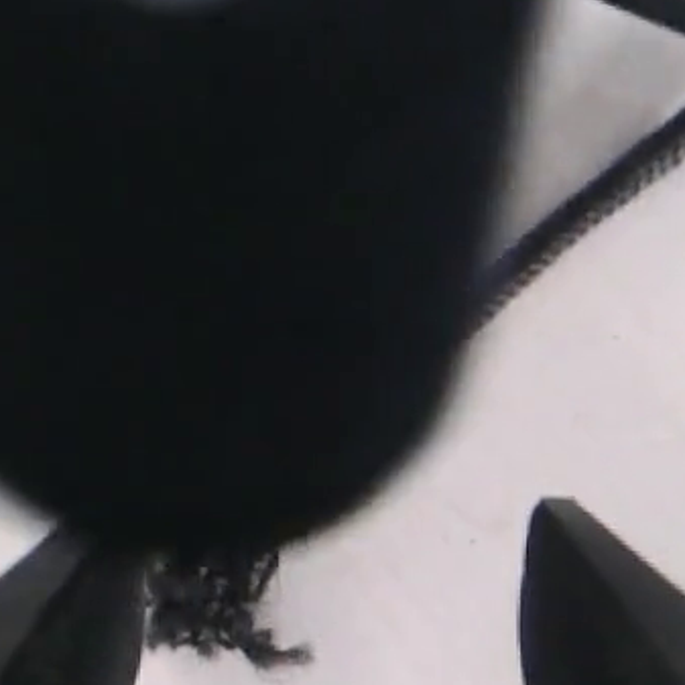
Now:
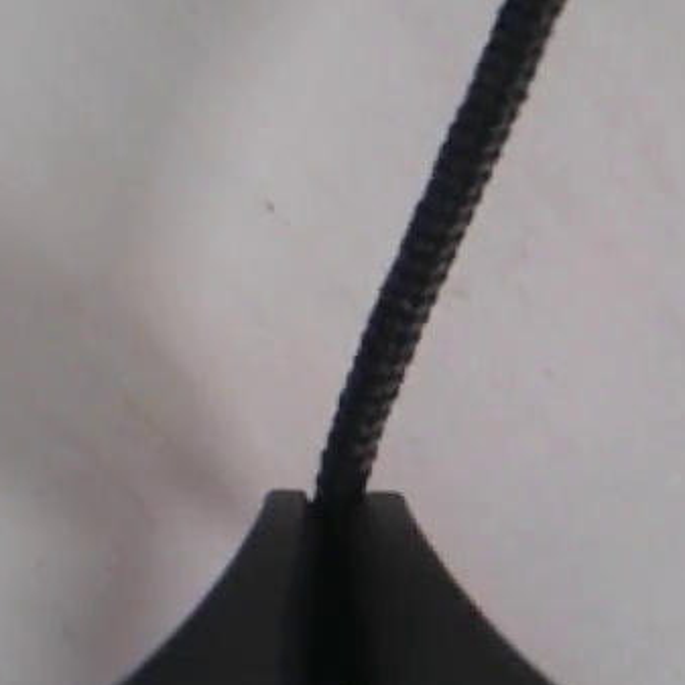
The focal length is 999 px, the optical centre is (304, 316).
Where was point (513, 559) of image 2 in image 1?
out of view
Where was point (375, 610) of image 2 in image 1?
on the gripper
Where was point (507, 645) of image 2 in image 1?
on the gripper
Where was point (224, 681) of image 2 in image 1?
on the gripper
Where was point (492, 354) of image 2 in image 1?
out of view
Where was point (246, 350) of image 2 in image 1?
out of view
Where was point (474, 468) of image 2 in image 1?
out of view
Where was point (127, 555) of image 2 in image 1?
out of view
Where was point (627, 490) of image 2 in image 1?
out of view
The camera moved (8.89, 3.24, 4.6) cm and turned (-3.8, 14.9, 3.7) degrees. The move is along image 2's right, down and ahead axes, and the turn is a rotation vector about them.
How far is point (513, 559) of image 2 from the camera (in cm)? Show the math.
In image 1: out of view, so can't triangulate
Estimated depth: about 13.8 cm
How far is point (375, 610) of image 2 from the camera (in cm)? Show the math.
In image 1: it moves with the camera, so can't triangulate
Estimated depth: about 8.9 cm
